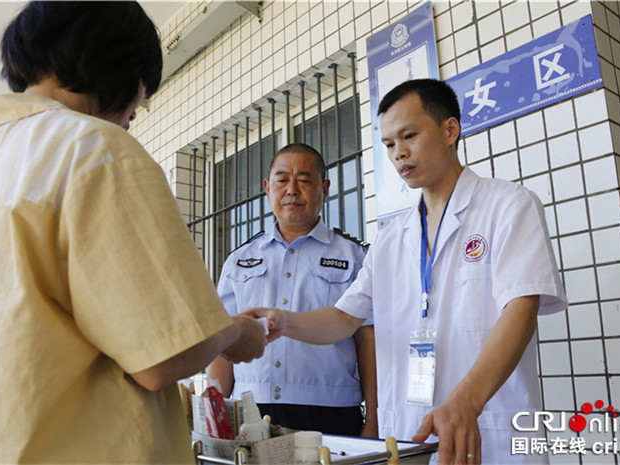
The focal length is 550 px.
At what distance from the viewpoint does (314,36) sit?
10.2ft

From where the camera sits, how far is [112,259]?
27.0 inches

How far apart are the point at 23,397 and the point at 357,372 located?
4.86ft

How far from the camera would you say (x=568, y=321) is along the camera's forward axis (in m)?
1.92

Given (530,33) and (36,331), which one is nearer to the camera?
(36,331)

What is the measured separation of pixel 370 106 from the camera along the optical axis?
8.86 feet

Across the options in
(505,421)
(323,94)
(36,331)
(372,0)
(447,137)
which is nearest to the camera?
(36,331)

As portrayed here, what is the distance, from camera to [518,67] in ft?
6.92

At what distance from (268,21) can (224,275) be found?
2.03 metres

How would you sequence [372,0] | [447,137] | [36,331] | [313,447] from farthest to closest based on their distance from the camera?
[372,0]
[447,137]
[313,447]
[36,331]

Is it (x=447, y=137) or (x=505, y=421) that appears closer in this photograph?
(x=505, y=421)

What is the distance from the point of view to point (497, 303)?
52.3 inches

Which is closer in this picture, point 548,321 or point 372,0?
point 548,321

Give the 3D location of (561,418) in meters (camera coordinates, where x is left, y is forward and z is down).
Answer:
(-0.87, 1.88, 0.64)

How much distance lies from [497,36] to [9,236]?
6.77 ft

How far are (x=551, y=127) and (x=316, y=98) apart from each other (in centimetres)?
169

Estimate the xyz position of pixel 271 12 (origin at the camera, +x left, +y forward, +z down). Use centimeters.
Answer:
(25, 351, -141)

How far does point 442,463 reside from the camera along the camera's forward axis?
101 centimetres

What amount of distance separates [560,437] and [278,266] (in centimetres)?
116

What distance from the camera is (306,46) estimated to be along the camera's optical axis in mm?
3168

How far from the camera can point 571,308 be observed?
6.29ft

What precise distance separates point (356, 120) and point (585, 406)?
5.97 ft

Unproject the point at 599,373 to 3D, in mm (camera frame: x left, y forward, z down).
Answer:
(-967, 1820, 471)
